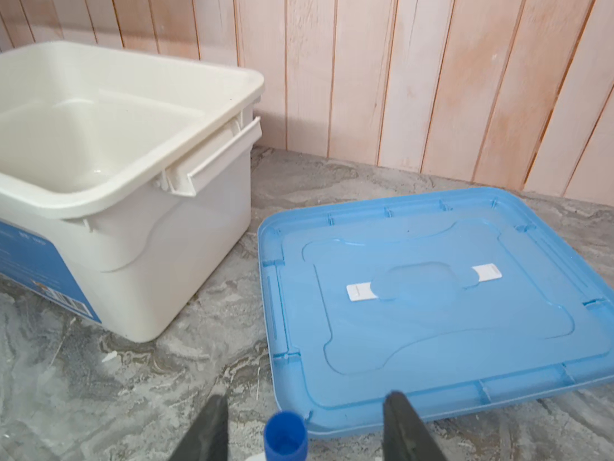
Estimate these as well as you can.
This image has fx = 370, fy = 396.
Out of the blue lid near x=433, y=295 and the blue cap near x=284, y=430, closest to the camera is the blue cap.
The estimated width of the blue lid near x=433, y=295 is 340 mm.
